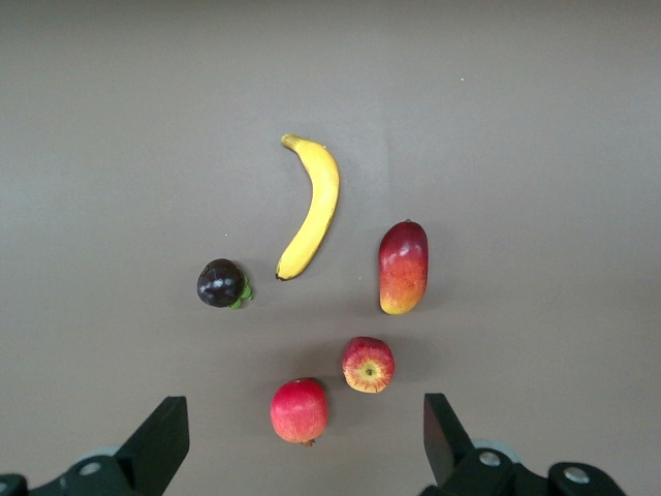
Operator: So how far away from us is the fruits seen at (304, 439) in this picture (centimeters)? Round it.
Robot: 51
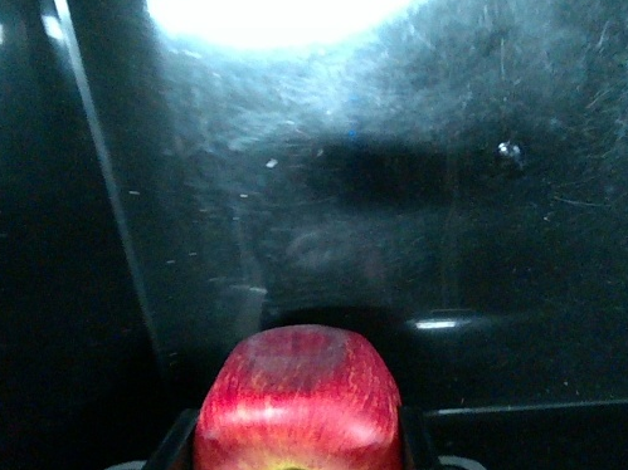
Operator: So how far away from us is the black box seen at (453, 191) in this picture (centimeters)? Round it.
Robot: 18
